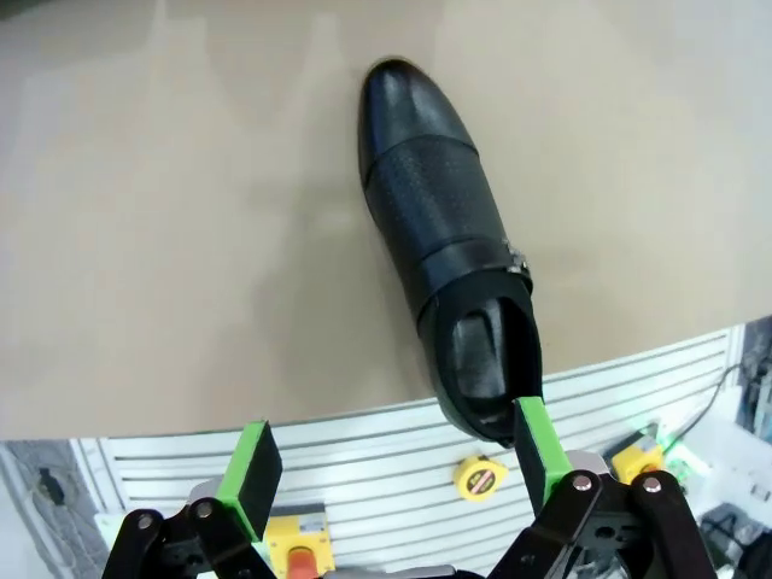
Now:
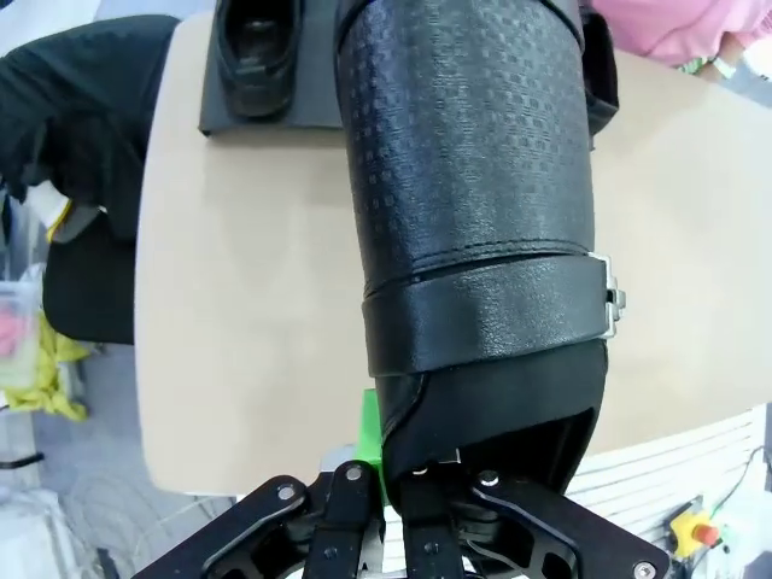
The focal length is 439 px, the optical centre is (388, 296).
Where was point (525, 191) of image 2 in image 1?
moved
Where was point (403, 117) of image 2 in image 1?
moved
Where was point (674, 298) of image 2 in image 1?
[616, 157]
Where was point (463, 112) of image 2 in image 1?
moved
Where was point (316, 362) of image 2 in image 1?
[51, 272]
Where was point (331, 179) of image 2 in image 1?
[67, 28]
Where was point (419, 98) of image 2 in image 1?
moved
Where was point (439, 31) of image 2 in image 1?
moved
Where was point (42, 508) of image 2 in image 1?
out of view
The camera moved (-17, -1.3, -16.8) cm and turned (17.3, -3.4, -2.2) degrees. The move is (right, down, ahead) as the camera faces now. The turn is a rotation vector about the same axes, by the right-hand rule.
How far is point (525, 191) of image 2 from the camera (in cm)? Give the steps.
Same point in image 1: it moved, so can't triangulate
Depth ≈ 9.2 cm
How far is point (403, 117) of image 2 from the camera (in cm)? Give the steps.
Same point in image 1: it moved, so can't triangulate
Depth ≈ 9.7 cm
